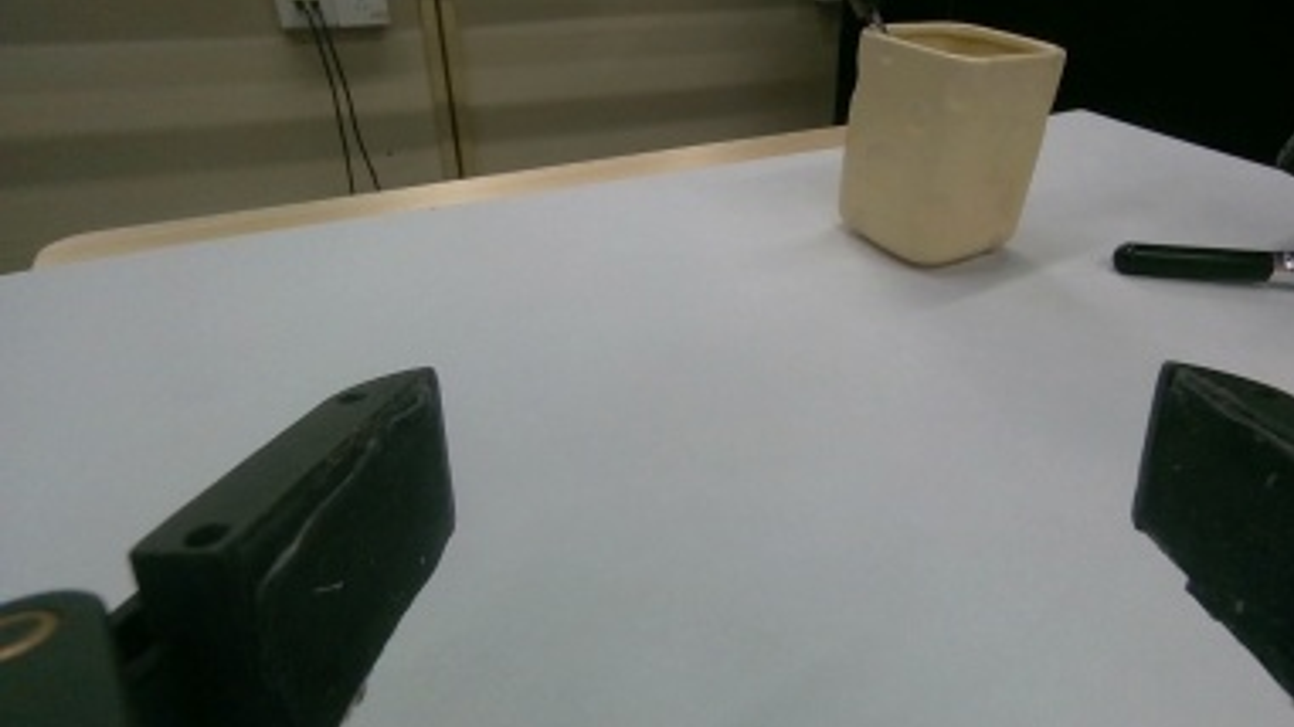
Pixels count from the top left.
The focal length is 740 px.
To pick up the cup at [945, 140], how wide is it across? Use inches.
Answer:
I'd estimate 3.8 inches.
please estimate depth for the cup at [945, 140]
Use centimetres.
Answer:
35.0 centimetres from the camera.
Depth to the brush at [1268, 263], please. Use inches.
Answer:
15.2 inches.
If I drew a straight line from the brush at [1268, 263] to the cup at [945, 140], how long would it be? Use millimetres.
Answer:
Estimated: 194 millimetres.
